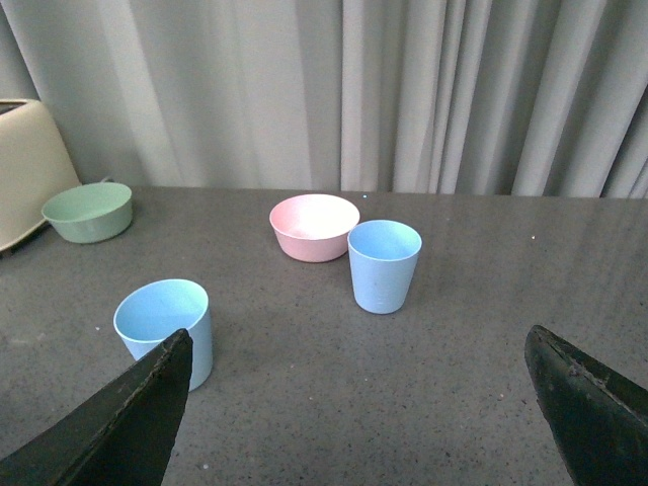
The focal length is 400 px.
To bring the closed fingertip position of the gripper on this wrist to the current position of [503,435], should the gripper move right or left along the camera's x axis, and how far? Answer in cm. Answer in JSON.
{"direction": "right", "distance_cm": 13.9}

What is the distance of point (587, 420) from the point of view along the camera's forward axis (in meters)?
0.08

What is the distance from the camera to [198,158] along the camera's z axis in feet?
2.36

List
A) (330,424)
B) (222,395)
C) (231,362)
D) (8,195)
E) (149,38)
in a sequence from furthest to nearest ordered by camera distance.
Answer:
(149,38)
(8,195)
(231,362)
(222,395)
(330,424)

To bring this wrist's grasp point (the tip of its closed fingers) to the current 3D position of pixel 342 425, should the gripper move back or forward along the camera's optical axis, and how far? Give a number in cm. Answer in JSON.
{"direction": "forward", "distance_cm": 23.8}

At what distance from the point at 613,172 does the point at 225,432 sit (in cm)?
70.8

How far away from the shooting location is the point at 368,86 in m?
0.60

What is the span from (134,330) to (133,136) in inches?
18.50

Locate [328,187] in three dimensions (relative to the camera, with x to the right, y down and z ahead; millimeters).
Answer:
(8, -108, 725)

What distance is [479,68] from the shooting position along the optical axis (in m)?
0.58

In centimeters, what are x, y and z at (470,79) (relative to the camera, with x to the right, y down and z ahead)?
(21.1, -24.3, 57.8)

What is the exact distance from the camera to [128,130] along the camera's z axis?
699mm

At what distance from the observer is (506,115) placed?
63.5 cm

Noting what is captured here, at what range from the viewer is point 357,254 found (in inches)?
16.03

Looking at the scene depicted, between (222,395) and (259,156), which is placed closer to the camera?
(222,395)

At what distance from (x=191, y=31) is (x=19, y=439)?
0.56m

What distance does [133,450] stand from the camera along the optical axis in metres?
0.07

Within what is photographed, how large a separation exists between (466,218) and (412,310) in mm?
246

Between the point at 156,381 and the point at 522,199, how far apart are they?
718 mm

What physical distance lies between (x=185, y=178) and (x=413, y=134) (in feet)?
1.34

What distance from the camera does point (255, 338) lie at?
423 millimetres

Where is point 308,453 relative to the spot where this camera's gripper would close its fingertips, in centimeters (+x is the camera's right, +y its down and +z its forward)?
(-2.0, 14.1, 21.8)

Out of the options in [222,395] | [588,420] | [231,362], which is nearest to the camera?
[588,420]

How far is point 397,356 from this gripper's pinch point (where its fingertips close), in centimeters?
31.8

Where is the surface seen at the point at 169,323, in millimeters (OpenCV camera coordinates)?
(-149, 73, 387)

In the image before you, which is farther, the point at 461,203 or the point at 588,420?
the point at 461,203
